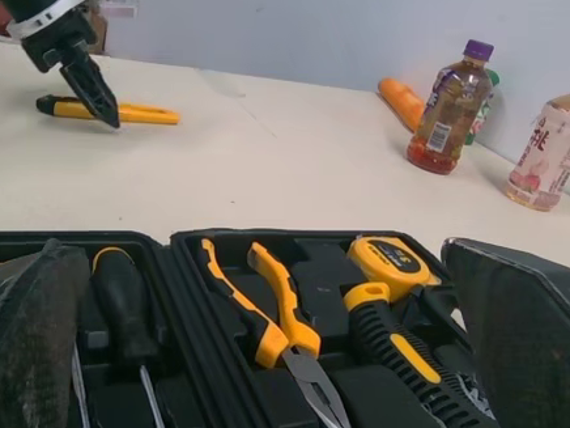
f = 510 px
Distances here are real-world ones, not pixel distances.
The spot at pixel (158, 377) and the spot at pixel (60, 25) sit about 33 cm from each other.
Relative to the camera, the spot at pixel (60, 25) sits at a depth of 41 cm.
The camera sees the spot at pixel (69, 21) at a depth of 42 cm.
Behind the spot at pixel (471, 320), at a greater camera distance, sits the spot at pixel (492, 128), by 67 cm.
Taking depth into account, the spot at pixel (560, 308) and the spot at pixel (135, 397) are 17 cm apart.
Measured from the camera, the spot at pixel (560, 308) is 7 cm away.
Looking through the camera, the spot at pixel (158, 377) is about 21 cm away.
